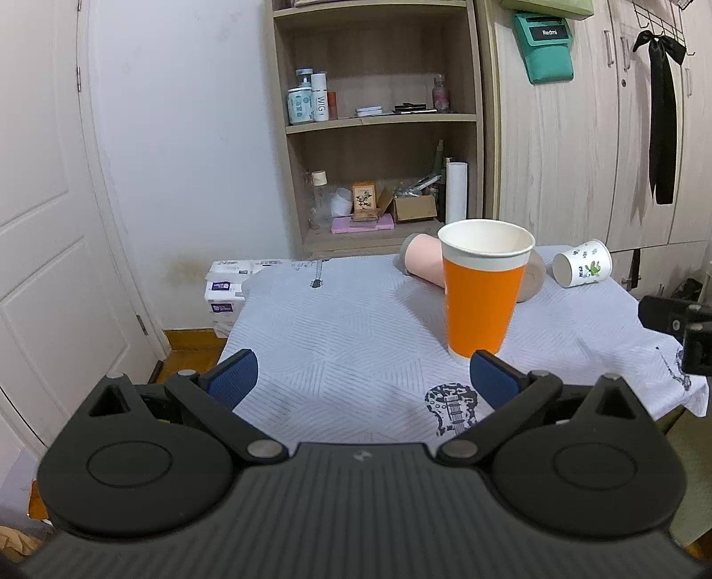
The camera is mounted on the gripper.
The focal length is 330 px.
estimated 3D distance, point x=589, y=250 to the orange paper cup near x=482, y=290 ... 10.9 inches
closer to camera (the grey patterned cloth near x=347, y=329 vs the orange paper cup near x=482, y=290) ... the orange paper cup
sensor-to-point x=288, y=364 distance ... 13.5 inches
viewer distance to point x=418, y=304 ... 16.8 inches
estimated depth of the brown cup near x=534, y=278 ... 15.1 inches
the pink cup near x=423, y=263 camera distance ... 17.8 inches
